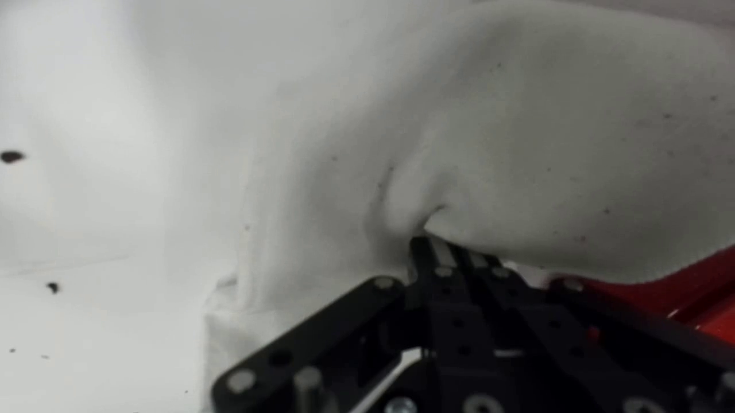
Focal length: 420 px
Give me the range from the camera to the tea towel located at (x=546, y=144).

14.0 cm

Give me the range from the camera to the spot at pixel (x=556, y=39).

12.8 cm

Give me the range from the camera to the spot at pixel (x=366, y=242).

16.1 cm

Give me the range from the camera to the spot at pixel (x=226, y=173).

14.8 cm

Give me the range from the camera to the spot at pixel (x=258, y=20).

12.3 cm

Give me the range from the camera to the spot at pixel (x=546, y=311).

10.3 cm

